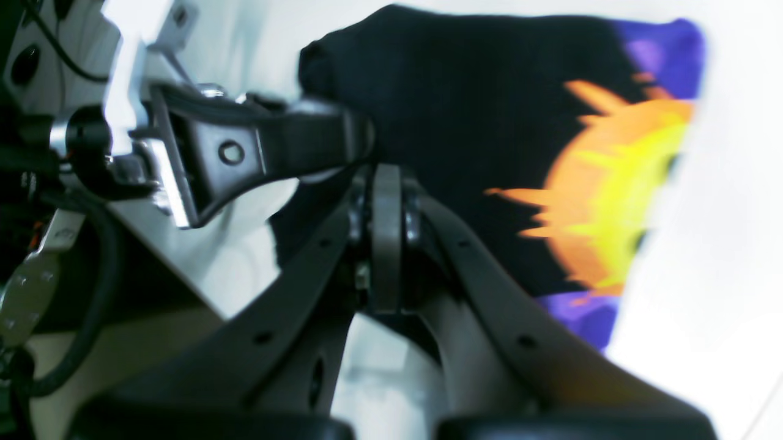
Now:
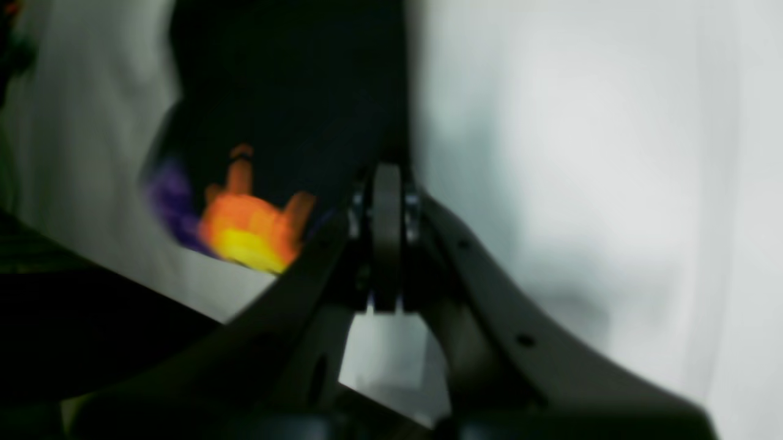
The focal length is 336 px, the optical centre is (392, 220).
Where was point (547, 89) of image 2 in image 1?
[658, 314]
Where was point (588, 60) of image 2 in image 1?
[704, 308]
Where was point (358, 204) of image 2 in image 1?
on the gripper
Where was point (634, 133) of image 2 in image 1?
[722, 390]
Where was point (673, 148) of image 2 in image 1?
[751, 419]
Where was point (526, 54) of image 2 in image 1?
[650, 275]
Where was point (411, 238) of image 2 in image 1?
on the gripper
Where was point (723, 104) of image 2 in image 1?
out of view
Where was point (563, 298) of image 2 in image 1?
out of view
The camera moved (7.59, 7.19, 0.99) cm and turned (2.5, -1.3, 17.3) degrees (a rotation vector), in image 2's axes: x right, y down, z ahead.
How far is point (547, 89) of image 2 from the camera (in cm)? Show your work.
In image 1: (658, 314)
Lens distortion: small
Corrected for the turn = (658, 314) rotated by (-2.5, 1.3, -17.3) degrees = (691, 244)
Parallax in y = 244 - 89 = 155 px
Pixels from centre = 244 - 220 = 24 px
Depth = (focal length * move down - pixels from centre * move ahead) / parallax = (336 * 7.19 - 24 * 0.99) / 155 = (2415.84 - 23.76) / 155 = 2392.08 / 155 = 15.4 cm
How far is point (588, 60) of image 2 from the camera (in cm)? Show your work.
In image 1: (704, 308)
Lens distortion: small
Corrected for the turn = (704, 308) rotated by (-2.5, 1.3, -17.3) degrees = (735, 224)
Parallax in y = 224 - 60 = 164 px
Pixels from centre = 224 - 220 = 4 px
Depth = (focal length * move down - pixels from centre * move ahead) / parallax = (336 * 7.19 - 4 * 0.99) / 164 = (2415.84 - 3.96) / 164 = 2411.88 / 164 = 14.7 cm
